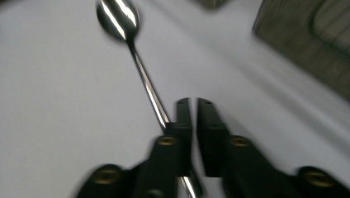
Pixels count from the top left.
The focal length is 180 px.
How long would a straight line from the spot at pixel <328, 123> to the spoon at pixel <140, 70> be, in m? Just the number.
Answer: 0.13
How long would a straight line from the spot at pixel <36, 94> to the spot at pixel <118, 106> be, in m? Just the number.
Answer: 0.08
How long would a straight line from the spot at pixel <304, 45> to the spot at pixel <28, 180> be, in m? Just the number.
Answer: 0.21
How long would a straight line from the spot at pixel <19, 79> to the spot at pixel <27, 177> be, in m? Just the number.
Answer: 0.09
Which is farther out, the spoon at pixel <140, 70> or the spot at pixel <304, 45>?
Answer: spoon at pixel <140, 70>
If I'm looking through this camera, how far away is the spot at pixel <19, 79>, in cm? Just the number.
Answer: 16
